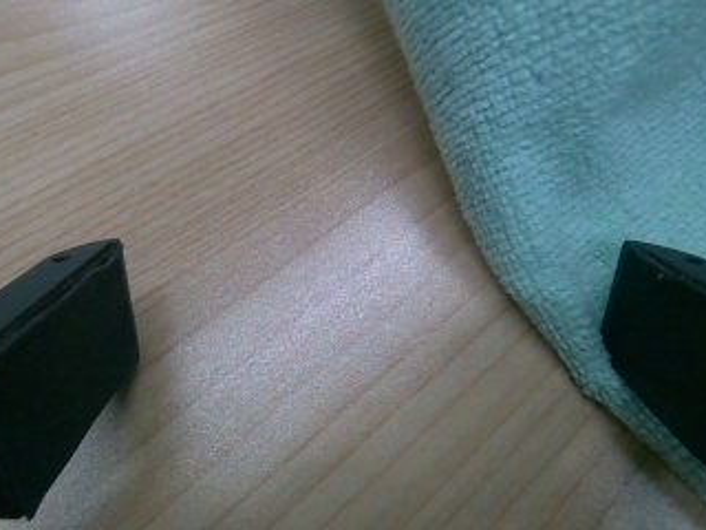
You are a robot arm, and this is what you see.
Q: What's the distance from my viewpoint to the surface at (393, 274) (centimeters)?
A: around 10.3 centimeters
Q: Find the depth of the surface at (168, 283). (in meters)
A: around 0.100 meters
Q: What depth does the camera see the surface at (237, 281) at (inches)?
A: around 4.0 inches
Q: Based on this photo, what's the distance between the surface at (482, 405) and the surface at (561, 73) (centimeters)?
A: around 6.4 centimeters
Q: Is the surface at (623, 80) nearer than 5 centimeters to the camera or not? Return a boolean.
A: false
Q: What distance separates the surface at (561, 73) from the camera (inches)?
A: around 3.5 inches
